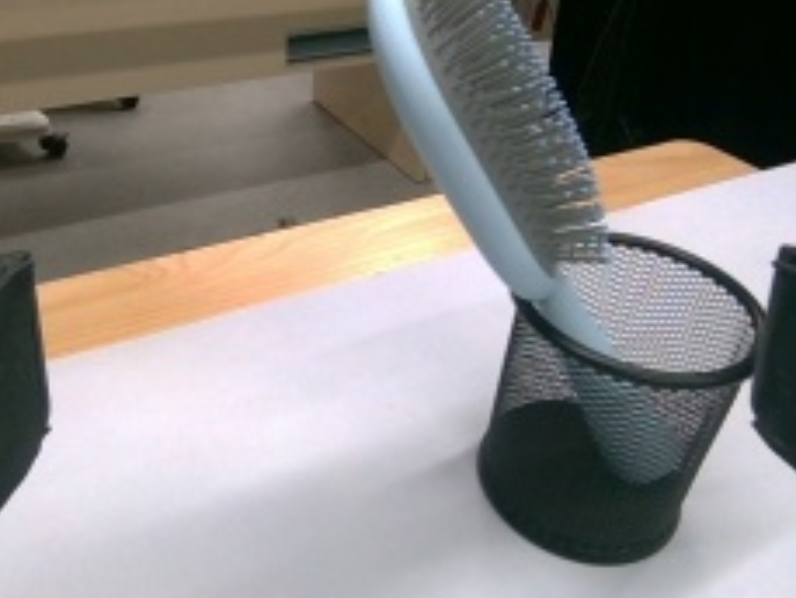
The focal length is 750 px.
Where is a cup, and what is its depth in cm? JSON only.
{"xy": [679, 318], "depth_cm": 29.7}
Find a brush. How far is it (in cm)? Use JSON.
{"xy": [474, 95], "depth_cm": 21.3}
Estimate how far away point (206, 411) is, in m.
0.343
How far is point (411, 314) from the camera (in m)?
0.411
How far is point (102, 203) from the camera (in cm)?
170.8
